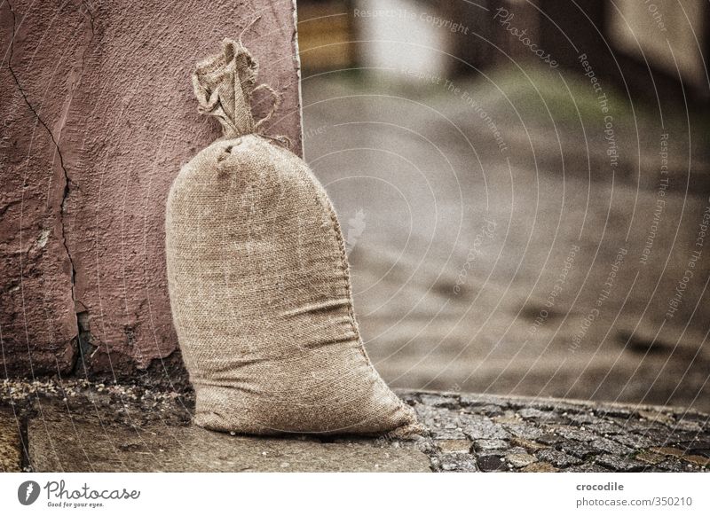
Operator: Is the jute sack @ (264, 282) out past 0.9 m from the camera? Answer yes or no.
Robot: Yes
